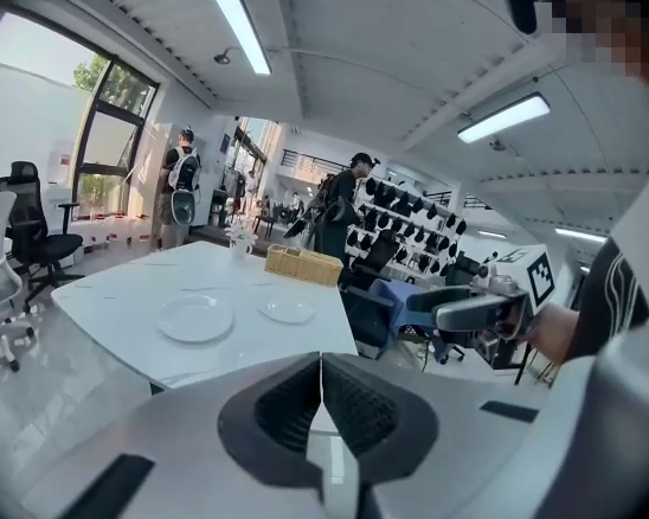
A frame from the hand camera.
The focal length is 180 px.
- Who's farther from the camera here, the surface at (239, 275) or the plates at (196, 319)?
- the surface at (239, 275)
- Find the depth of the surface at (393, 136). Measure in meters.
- approx. 2.92 meters
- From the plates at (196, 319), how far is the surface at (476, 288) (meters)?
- approx. 0.50 meters
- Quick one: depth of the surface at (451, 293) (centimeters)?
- approx. 22 centimeters
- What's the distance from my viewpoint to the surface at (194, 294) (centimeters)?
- approx. 39 centimeters
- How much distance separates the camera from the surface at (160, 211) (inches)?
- approx. 75 inches
